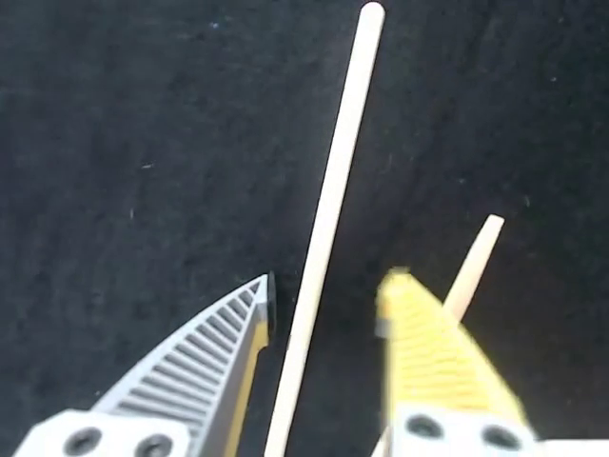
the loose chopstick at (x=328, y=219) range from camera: 12 cm
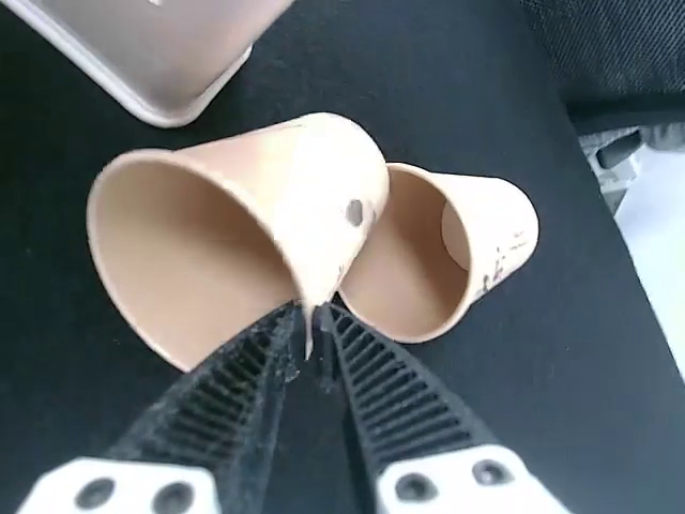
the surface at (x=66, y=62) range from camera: 18 cm
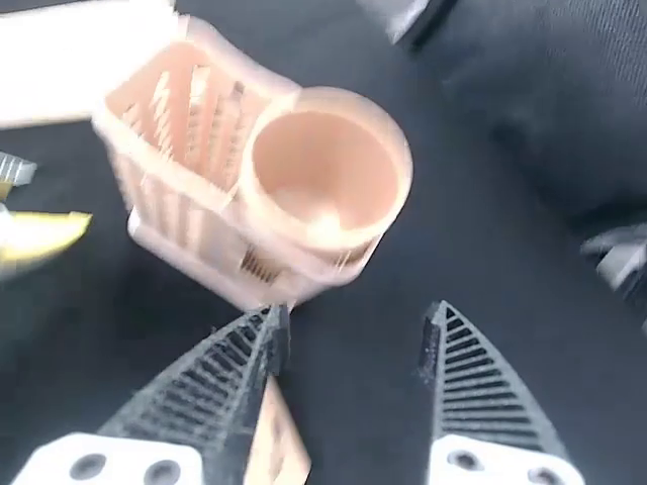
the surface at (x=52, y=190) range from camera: 34 cm
